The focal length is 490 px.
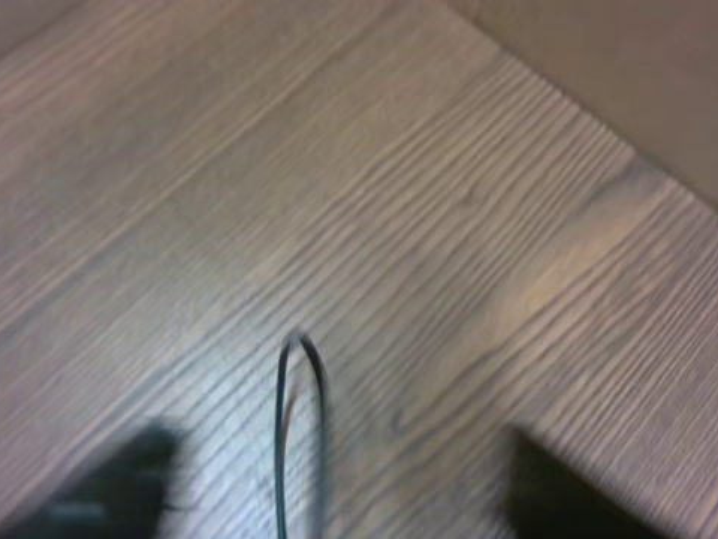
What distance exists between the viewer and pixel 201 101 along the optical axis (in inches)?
13.41

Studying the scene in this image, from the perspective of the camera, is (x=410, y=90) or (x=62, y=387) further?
(x=410, y=90)

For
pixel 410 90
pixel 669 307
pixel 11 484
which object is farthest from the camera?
pixel 410 90

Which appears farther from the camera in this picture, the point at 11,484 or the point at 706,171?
the point at 706,171

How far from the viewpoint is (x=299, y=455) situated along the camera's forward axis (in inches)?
10.98

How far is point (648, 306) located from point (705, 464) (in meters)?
0.097

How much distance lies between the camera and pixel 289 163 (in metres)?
0.330

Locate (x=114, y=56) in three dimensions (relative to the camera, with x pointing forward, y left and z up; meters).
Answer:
(0.347, 0.179, 0.156)

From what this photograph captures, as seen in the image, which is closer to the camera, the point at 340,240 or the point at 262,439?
the point at 262,439

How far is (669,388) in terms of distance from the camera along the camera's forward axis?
11.87 inches

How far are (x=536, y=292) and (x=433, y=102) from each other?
153 mm

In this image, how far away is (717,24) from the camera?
0.842 feet

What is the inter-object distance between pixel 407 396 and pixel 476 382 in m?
0.043

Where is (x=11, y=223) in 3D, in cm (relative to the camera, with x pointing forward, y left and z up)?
(30.7, 22.6, 3.0)

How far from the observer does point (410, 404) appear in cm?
29.0

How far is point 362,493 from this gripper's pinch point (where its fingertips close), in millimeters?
203

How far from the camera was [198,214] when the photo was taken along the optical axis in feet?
1.038

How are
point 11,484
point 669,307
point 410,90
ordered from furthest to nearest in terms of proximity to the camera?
point 410,90 > point 669,307 > point 11,484

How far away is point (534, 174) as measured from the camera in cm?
33.8

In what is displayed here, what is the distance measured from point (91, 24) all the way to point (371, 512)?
0.389 meters

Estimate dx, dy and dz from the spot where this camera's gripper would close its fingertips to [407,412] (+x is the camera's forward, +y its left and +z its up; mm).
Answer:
(194, -31, -50)

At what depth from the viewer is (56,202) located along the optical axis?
31.3cm

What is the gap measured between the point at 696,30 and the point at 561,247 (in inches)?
5.46

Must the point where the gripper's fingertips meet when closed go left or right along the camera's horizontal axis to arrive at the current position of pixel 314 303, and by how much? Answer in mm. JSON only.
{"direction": "left", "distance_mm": 25}

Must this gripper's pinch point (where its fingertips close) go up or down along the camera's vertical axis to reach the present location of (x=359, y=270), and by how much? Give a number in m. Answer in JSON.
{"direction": "up", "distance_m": 0.034}

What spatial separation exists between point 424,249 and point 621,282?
0.131 metres

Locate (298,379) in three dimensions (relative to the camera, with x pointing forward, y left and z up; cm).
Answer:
(29.1, 3.6, -6.6)
